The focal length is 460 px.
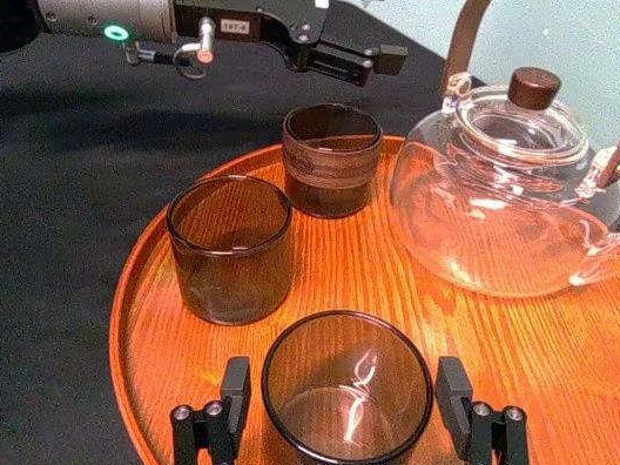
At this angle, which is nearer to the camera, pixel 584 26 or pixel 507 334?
pixel 507 334

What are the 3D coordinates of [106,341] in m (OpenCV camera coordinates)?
(-0.113, 0.060, 0.259)

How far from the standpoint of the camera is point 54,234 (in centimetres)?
32.2

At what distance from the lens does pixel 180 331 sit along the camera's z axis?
10.31 inches

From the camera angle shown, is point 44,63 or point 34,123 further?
point 44,63

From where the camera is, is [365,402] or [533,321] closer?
[365,402]

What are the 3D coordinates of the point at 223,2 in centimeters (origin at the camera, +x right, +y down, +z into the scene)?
(-5.5, -14.7, 29.6)

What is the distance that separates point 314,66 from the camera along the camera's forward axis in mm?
307

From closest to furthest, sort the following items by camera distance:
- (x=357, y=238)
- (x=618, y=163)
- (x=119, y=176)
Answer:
1. (x=618, y=163)
2. (x=357, y=238)
3. (x=119, y=176)

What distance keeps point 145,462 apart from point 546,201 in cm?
23.5

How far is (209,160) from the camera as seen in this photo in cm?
39.9

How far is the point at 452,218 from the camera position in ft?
0.888

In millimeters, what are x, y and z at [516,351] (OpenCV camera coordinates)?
(118, 68, 259)

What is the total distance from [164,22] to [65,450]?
247 millimetres

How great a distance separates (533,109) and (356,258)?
141mm

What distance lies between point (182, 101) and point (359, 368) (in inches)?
14.52

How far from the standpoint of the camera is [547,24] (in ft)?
1.531

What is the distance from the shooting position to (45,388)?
23.7 centimetres

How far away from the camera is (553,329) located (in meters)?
0.271

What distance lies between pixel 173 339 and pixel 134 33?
19.5 centimetres

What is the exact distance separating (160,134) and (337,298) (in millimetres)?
247

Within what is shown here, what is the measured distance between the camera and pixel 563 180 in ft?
0.811

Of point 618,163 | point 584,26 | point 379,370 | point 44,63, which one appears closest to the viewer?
point 379,370
